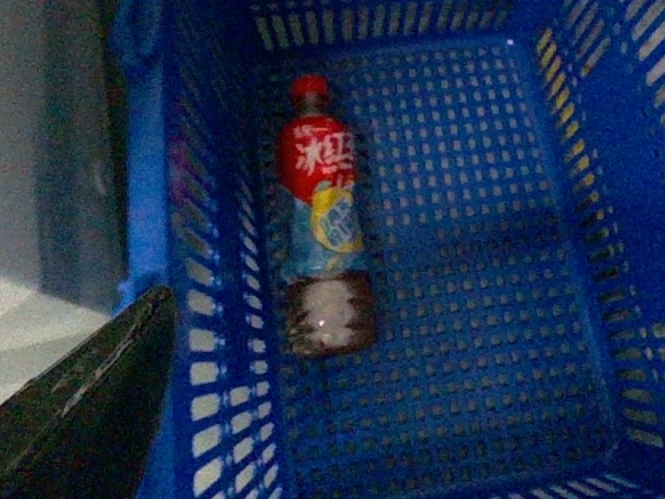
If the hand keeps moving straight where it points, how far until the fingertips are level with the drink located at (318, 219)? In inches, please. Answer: Roughly 12.6 inches.
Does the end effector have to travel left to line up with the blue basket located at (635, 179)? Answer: No.
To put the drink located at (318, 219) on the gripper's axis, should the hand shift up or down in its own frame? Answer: Down.
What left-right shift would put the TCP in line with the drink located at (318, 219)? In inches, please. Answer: 2.1 inches left.
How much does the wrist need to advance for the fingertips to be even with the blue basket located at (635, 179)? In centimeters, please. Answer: Roughly 30.9 centimeters.
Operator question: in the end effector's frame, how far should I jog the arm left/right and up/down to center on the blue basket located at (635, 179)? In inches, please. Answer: 6.7 inches right / 6.3 inches down.
